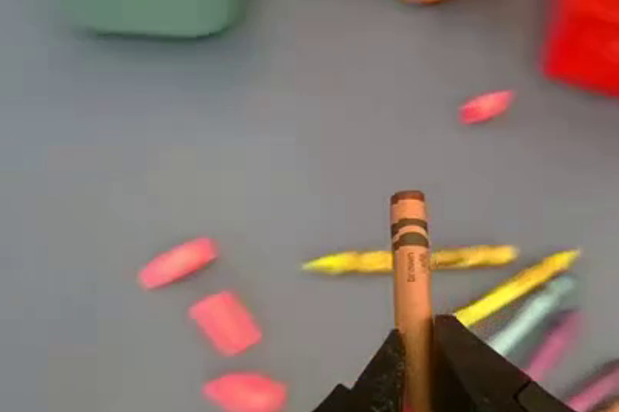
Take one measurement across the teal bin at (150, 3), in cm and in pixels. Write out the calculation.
Physical span ~ 8.6 cm
Edge pixels: (61, 4), (243, 4)
Span in the image = 243 - 61 = 182 px
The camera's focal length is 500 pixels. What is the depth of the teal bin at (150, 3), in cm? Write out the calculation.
Distance = focal length * physical span / span in the image = 500 * 8.6 / 182 = 23.6 cm
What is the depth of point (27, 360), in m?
0.191
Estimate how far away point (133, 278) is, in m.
0.209
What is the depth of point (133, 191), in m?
0.224
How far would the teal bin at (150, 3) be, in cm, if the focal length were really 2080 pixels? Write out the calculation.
Distance = focal length * physical span / span in the image = 2080 * 8.6 / 182 = 98.3 cm
